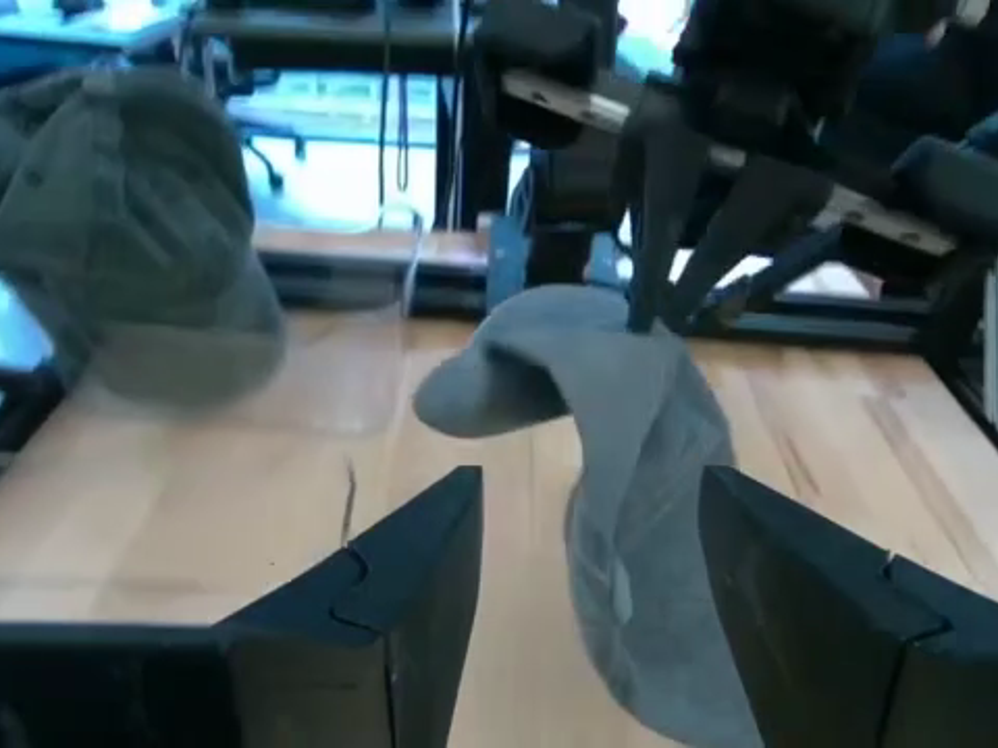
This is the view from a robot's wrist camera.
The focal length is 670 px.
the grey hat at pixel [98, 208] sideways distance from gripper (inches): left: 9.4
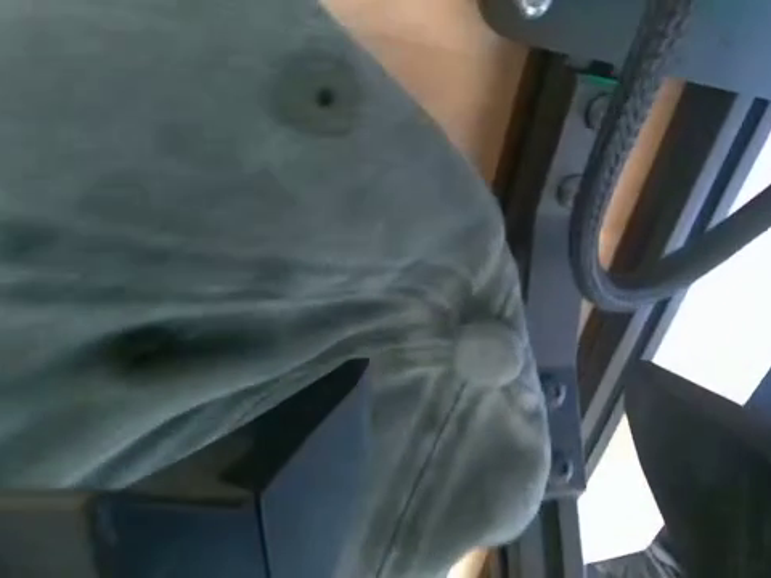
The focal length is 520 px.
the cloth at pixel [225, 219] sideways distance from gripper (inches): left: 2.2
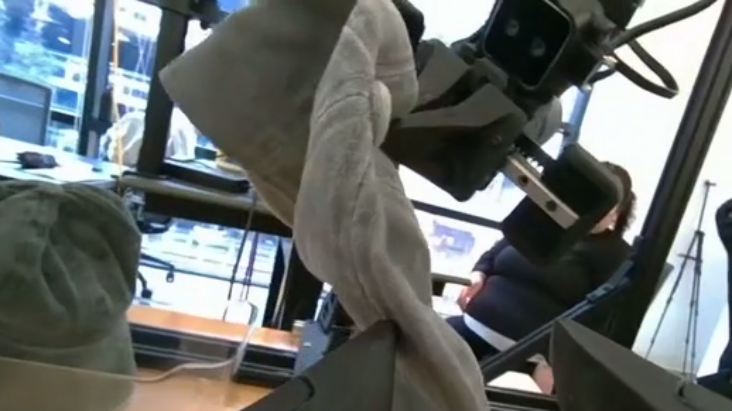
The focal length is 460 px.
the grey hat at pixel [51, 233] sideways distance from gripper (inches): left: 12.4
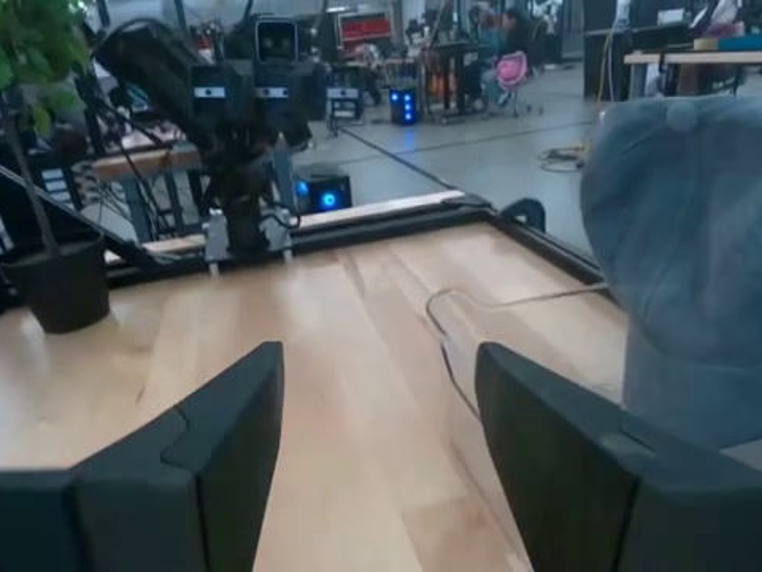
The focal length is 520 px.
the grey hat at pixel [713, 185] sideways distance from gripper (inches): right: 7.0
